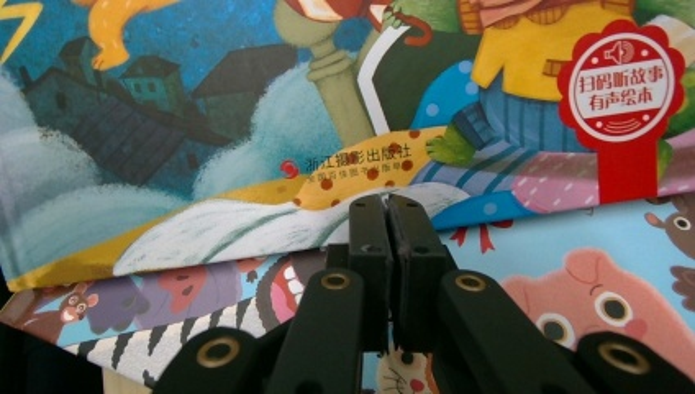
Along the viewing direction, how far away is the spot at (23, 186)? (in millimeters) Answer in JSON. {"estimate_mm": 100}
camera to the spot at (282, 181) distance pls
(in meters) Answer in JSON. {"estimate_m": 0.100}
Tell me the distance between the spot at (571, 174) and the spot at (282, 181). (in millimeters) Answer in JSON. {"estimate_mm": 81}
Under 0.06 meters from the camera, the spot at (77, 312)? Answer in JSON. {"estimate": false}
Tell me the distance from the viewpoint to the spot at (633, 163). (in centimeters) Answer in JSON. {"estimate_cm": 9.9}
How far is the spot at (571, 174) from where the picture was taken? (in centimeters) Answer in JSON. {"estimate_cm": 9.9}
